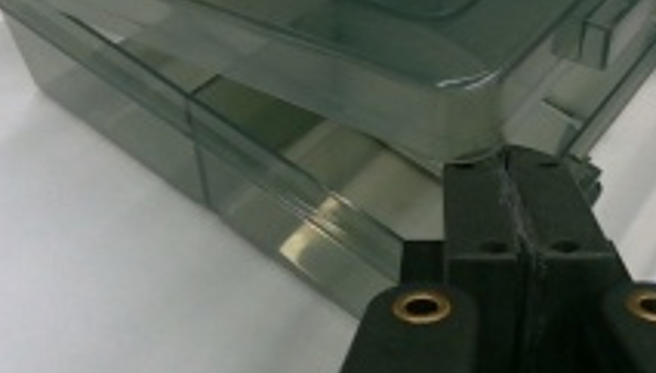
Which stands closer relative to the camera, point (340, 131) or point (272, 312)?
point (272, 312)

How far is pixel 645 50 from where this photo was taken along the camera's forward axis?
155 mm

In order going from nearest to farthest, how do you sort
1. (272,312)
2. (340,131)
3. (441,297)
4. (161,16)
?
(441,297)
(161,16)
(272,312)
(340,131)

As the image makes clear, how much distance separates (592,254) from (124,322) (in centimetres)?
10.5

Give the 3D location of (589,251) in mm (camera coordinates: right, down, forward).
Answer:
(32, 8, 77)

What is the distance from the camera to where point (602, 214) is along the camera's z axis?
0.561 ft

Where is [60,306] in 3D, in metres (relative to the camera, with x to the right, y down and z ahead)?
(-0.055, 0.026, 0.151)

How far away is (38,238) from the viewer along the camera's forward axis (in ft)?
0.528

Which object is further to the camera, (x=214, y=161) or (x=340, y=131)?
(x=340, y=131)

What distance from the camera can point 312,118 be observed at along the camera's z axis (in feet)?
0.592

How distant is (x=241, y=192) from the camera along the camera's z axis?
0.148m

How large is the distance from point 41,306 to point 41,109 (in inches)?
2.29

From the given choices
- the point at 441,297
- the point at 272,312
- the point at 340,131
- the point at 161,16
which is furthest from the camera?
the point at 340,131

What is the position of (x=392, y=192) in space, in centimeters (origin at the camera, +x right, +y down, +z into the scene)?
(1.7, 0.2, 17.1)

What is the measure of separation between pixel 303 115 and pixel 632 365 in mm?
127

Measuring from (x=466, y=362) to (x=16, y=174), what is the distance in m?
0.139

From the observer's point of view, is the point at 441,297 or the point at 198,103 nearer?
the point at 441,297

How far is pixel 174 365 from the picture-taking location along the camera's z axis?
0.143m

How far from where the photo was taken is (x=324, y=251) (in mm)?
140

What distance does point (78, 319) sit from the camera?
0.149m

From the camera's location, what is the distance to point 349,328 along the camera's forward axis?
14.9cm

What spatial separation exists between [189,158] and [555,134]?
3.08 inches
